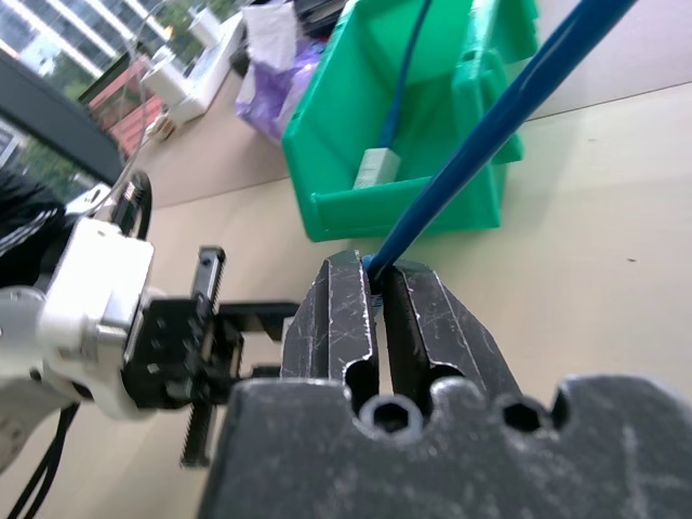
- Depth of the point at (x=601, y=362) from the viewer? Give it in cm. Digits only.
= 17
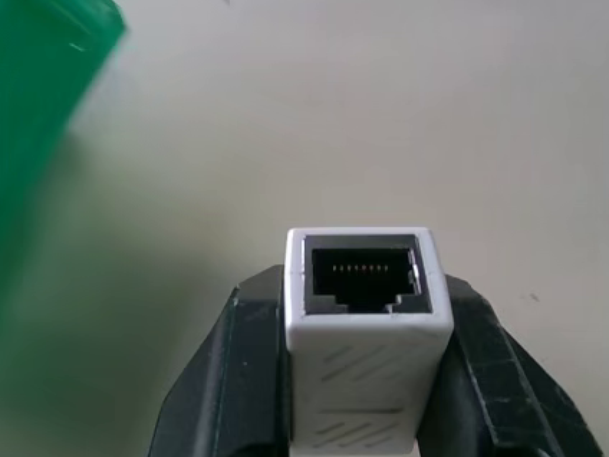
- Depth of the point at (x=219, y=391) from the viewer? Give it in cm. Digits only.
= 6
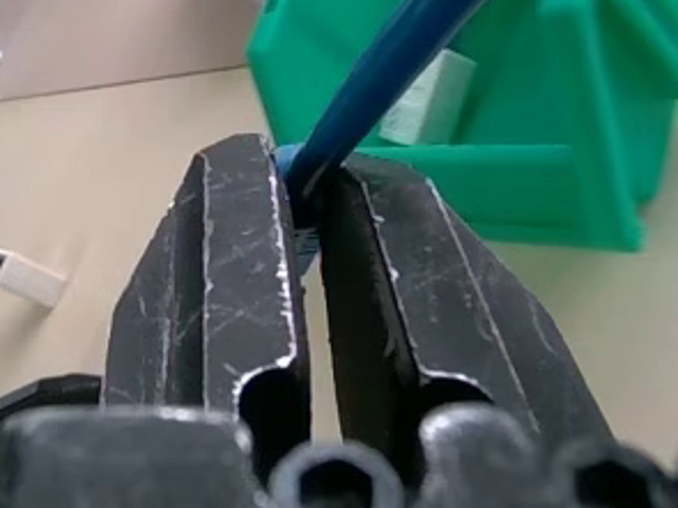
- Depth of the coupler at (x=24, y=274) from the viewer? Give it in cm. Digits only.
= 43
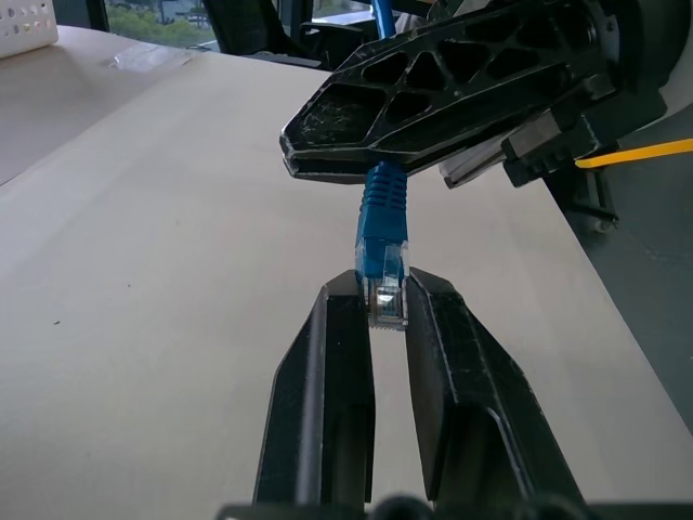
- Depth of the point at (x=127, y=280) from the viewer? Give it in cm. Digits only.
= 22
